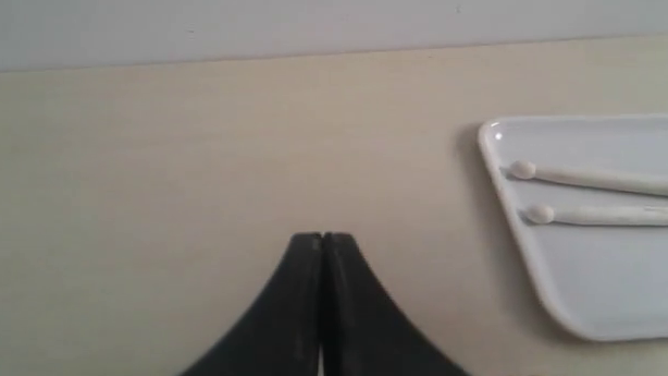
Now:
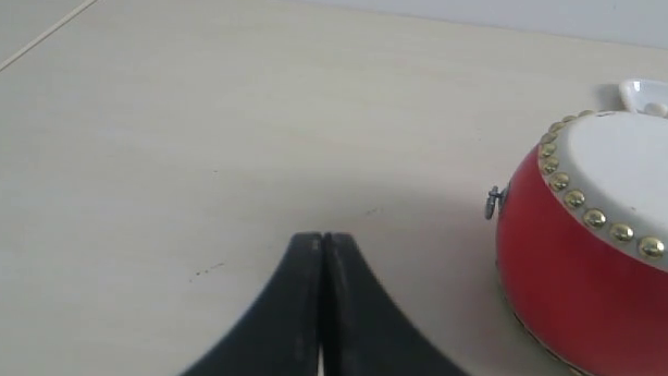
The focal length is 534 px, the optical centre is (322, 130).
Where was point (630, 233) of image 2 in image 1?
out of view
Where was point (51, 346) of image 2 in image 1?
out of view
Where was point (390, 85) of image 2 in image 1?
[222, 237]
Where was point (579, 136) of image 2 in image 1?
out of view
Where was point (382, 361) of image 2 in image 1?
on the gripper
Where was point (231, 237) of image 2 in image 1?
out of view
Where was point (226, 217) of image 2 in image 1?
out of view
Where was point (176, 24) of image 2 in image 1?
out of view
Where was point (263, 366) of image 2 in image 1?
on the gripper
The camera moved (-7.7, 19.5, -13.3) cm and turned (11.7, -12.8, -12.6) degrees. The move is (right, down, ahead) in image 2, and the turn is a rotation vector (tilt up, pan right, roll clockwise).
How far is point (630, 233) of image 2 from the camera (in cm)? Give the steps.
Match in image 1: out of view, so can't triangulate
Depth: about 22.9 cm
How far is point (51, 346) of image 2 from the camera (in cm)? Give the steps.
Match in image 1: out of view, so can't triangulate
Depth: about 27.8 cm
